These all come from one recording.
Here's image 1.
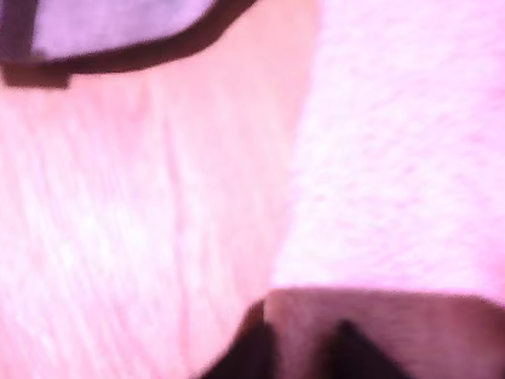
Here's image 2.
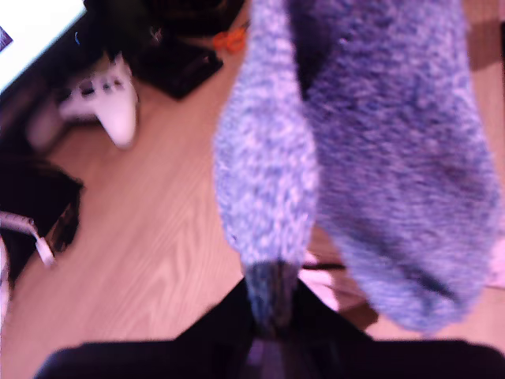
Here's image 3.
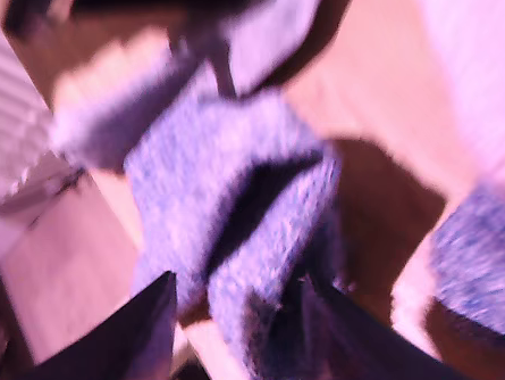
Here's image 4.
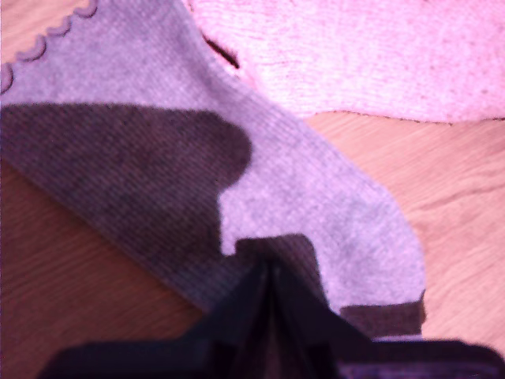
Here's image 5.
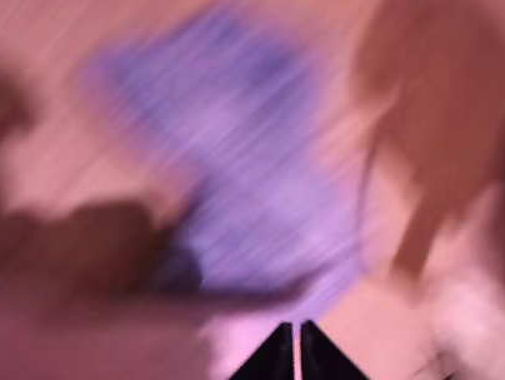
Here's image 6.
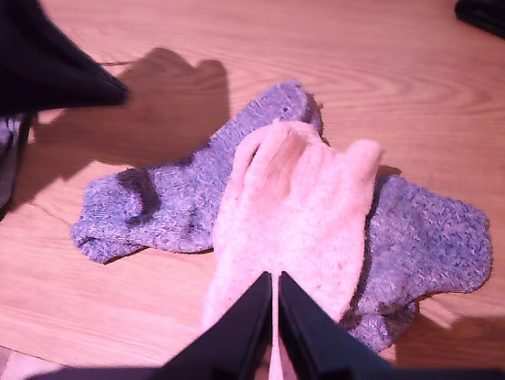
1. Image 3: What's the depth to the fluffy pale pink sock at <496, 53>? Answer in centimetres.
18
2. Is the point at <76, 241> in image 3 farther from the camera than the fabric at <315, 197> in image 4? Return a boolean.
true
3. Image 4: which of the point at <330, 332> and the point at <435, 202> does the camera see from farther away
point at <435, 202>
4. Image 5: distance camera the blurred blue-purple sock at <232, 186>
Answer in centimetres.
24
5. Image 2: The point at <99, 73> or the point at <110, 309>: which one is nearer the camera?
point at <110, 309>
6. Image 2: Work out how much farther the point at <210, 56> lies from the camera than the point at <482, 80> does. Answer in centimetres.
10
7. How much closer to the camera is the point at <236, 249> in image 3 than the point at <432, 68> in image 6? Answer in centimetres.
22
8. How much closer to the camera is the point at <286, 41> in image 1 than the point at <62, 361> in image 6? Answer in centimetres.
14
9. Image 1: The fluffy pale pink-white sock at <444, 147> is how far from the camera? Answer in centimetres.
16
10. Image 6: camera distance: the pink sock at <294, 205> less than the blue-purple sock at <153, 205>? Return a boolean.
true
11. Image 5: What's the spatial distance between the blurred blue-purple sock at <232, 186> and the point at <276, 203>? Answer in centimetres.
2
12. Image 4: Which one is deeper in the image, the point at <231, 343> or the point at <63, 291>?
point at <63, 291>
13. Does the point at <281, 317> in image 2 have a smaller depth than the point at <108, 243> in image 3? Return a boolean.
true
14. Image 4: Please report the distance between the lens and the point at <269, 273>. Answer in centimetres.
12
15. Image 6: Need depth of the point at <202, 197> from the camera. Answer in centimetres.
34
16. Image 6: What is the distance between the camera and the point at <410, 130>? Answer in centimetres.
35
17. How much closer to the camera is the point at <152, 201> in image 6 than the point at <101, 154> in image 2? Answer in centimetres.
11
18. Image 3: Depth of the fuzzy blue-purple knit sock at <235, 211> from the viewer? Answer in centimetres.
16
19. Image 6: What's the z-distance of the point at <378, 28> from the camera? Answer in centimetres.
40
